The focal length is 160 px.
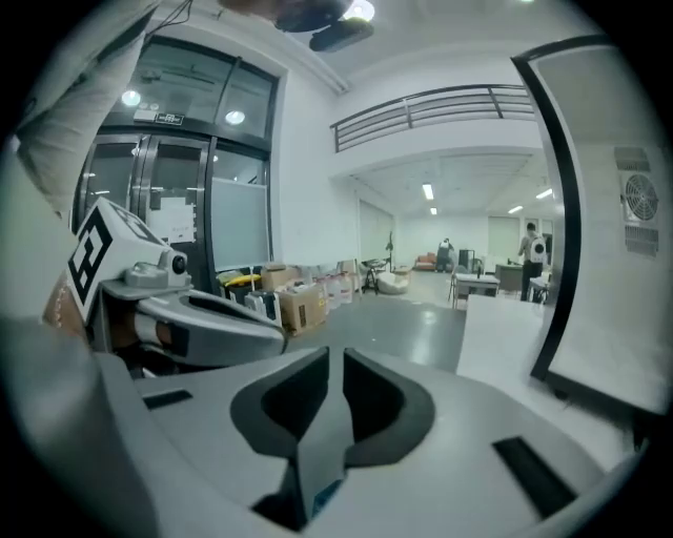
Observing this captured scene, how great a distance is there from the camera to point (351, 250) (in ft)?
12.801

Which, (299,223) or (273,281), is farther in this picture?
(299,223)

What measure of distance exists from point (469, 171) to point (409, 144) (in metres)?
1.726

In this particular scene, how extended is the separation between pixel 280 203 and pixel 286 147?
97.3cm

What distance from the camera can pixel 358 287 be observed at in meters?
4.011

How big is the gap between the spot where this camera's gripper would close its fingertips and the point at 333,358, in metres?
1.385

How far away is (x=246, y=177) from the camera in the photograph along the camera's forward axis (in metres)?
2.025

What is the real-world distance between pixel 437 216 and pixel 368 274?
465.9 centimetres

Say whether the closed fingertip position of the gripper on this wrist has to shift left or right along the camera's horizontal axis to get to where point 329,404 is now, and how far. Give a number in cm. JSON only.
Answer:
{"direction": "left", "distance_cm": 5.8}

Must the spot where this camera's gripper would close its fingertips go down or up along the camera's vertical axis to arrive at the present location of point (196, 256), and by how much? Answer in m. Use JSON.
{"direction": "up", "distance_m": 0.210}

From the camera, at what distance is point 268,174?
7.259 ft

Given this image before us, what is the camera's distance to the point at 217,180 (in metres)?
1.624

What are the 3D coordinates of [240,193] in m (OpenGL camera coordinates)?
(-1.436, 1.095, -1.925)

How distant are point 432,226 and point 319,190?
5687mm

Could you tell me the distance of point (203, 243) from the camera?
1590mm

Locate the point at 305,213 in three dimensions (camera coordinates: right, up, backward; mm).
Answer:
(-590, 958, -2582)

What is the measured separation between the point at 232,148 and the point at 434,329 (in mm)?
3653

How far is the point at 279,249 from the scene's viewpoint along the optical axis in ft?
7.496

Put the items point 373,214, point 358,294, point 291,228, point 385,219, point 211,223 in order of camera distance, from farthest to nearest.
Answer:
1. point 385,219
2. point 373,214
3. point 358,294
4. point 291,228
5. point 211,223

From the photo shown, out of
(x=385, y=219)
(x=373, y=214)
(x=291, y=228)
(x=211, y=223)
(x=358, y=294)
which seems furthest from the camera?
(x=385, y=219)

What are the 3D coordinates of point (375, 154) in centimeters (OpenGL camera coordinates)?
(61.6, 196.6, -231.6)

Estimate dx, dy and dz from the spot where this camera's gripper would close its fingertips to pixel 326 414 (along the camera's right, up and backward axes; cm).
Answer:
(-7.3, -80.9, -63.3)

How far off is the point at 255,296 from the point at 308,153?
2614 millimetres

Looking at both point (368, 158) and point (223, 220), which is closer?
point (223, 220)

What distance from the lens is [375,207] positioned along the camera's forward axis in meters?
5.206

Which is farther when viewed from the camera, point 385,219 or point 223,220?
point 385,219

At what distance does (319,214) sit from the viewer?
2.855 meters
